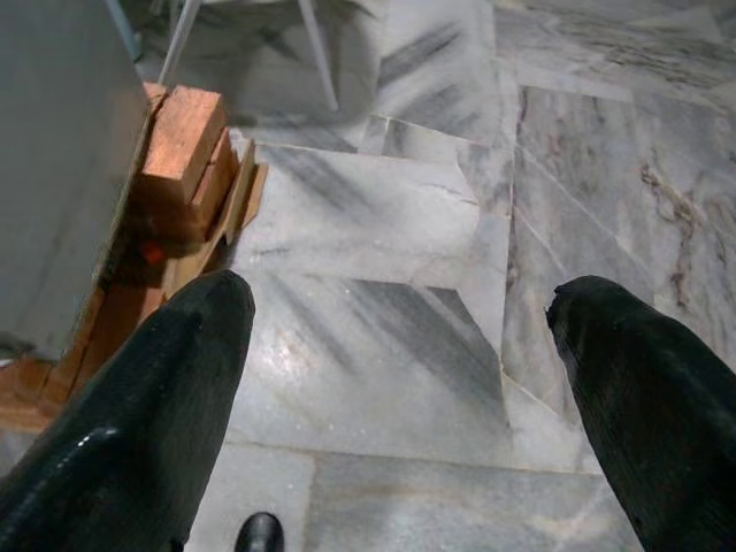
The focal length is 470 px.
[request] What's the camera depth reading for the point at (299, 467) in centimeters?
[reply] Looks like 72.4 centimetres.
[request] Which is the far one, the point at (465, 191) or the point at (227, 214)?
[reply] The point at (465, 191) is further away.
[request] What's the range from the camera to the point at (415, 197) in centimeters?
[reply] Depth: 98.2 centimetres.
[request] Which is further off, the point at (154, 327) or the point at (215, 186)?
[reply] Farther: the point at (215, 186)
[request] In this picture, how far from the camera is the point at (562, 242) in centimeters?
[reply] 96.3 centimetres or so.
